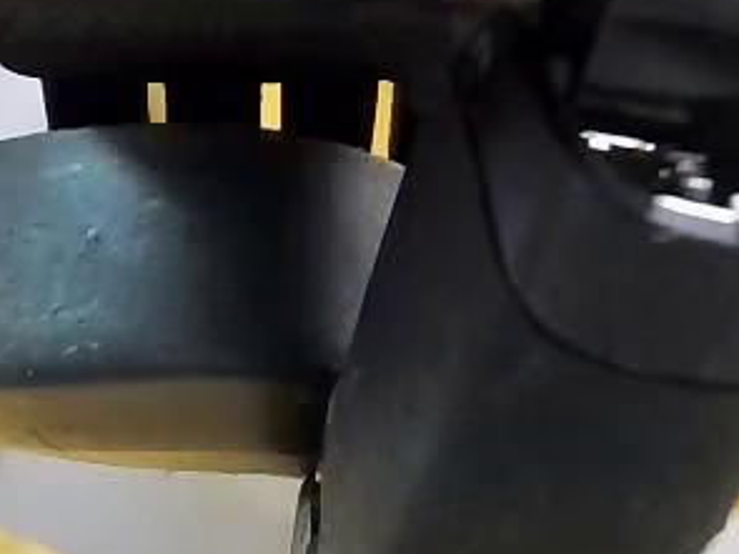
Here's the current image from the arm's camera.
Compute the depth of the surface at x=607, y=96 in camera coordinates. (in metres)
0.059 m
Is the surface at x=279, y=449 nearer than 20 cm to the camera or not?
yes
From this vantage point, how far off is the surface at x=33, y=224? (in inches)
3.5 in
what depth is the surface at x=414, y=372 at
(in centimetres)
7.0 cm
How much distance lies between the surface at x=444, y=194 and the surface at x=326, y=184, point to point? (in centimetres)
2.7 cm
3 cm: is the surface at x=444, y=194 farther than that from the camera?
yes
